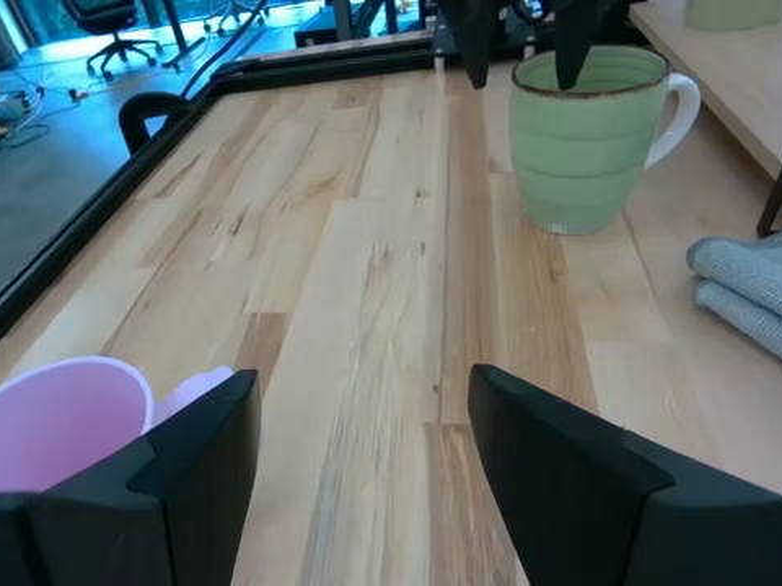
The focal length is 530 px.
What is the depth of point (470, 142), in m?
0.507
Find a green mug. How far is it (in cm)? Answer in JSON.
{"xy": [585, 148], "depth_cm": 31.3}
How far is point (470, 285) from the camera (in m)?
0.348
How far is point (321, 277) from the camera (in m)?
0.384
